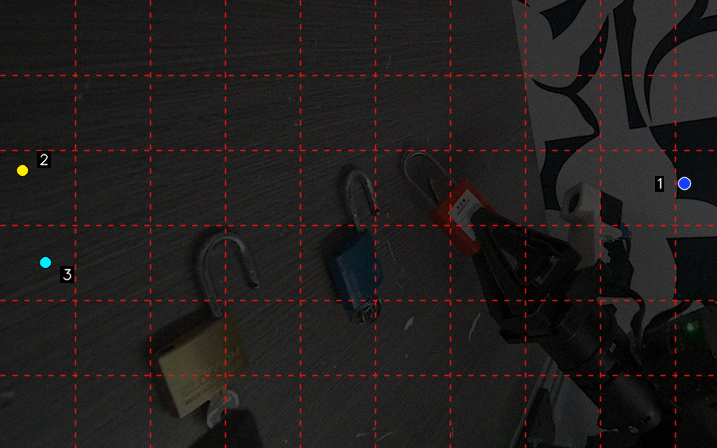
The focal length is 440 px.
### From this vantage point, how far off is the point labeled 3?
0.186 m

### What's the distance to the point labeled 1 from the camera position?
0.545 m

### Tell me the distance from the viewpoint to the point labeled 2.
0.182 m

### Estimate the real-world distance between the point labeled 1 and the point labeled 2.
0.689 m

